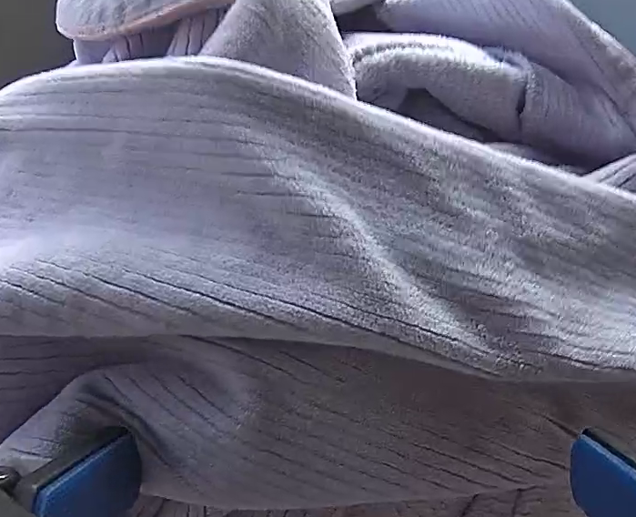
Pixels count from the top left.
Let me know the depth of pixel column 494, row 332. [inches]

4.6 inches

Work out how far pixel column 304, row 476 is from the camera's viewpoint. [inches]

4.5 inches

What's the z-distance of pixel column 37, row 192 from the camera in inches?

4.7 inches

Is pixel column 580, row 417 less than 11 inches out from the lens?

yes

What's the depth to pixel column 155, row 317 in inches?

4.2 inches

